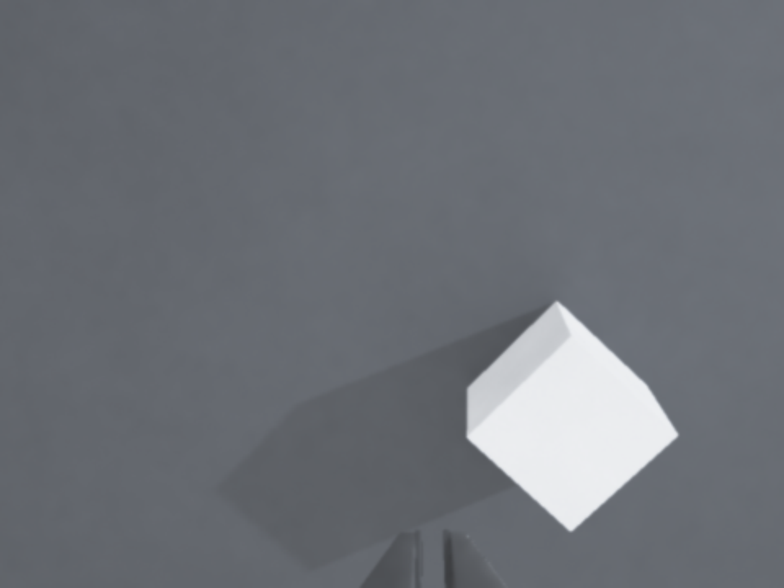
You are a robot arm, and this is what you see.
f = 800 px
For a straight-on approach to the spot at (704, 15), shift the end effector 6.9 cm to the right and 10.0 cm up.
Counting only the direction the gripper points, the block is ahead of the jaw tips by 4.8 cm.
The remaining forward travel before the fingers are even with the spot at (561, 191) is 8.4 cm.
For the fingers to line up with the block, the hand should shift 3.2 cm to the right.
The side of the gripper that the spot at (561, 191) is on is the right.
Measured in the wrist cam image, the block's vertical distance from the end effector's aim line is 0.5 cm up.
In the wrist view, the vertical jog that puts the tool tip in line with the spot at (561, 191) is 5.5 cm up.
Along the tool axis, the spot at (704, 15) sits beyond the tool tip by 8.3 cm.
